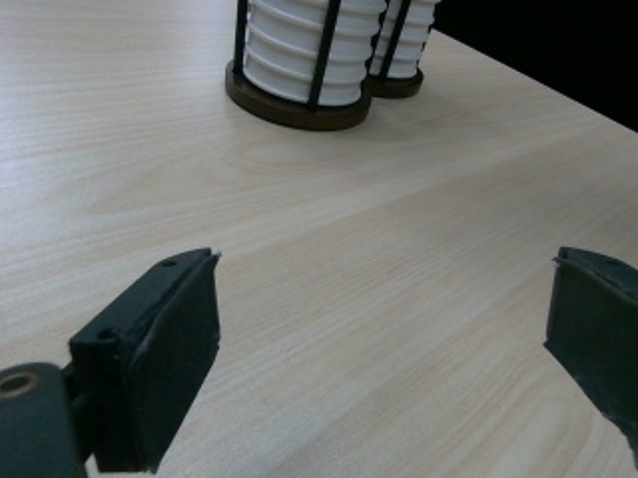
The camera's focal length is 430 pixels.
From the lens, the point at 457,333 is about 18 cm away.
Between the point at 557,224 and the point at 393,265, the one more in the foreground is the point at 393,265.
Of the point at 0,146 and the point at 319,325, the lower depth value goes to the point at 319,325.
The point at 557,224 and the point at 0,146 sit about 31 cm from each other.
